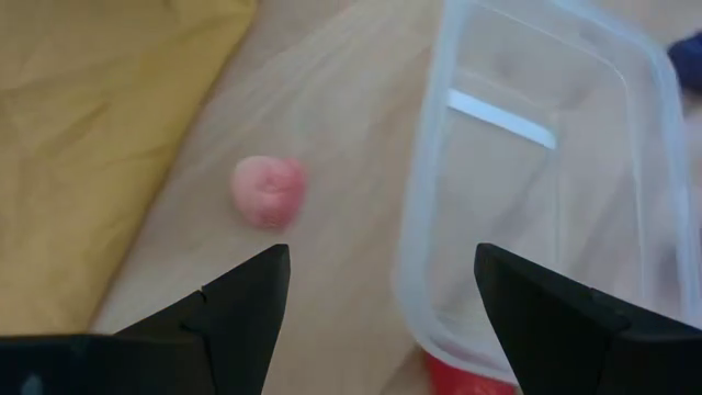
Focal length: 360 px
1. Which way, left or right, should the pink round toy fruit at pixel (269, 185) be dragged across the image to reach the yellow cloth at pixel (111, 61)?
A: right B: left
B
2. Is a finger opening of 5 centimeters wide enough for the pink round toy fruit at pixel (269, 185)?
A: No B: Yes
B
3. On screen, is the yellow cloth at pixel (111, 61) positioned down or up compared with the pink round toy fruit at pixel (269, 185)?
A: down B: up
B
